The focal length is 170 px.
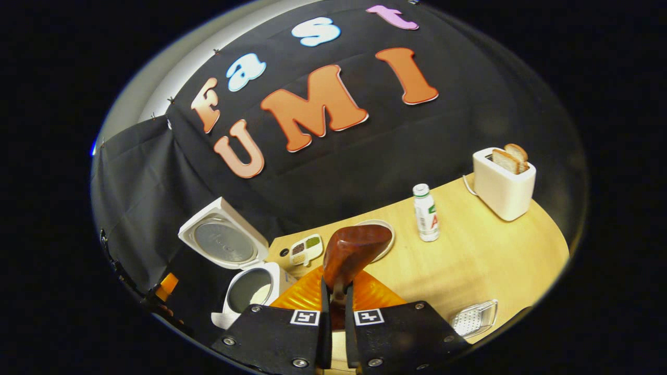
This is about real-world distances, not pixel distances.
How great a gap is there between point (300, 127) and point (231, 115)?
39.2 centimetres

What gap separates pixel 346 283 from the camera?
9.6cm

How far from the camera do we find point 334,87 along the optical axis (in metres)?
0.529

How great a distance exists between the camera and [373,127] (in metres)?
0.598

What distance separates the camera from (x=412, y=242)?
454 millimetres

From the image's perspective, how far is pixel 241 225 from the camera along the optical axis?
1.138ft

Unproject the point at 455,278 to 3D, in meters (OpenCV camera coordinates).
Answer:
(0.282, 0.233, 0.267)

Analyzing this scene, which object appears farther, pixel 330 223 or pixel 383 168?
pixel 330 223

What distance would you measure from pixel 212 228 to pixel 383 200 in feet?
2.265

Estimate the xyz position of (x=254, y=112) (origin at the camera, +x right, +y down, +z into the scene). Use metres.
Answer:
(-0.363, -0.402, 0.618)

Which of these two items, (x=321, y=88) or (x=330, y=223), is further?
(x=330, y=223)

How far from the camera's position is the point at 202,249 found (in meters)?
0.355

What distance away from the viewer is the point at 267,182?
2.679ft

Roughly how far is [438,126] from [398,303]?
71.0 centimetres

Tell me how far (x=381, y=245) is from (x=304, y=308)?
0.061m

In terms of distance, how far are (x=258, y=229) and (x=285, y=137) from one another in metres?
0.753

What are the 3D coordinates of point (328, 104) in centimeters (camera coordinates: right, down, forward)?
(-2.8, -37.9, 57.3)

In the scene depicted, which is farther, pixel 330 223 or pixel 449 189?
pixel 330 223

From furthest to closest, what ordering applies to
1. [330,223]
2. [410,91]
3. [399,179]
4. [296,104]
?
[330,223] > [399,179] > [296,104] > [410,91]

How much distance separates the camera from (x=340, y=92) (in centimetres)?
53.9

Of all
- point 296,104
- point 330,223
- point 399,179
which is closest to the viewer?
point 296,104

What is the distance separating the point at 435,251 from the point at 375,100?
61.4 cm

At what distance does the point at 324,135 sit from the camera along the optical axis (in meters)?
0.645
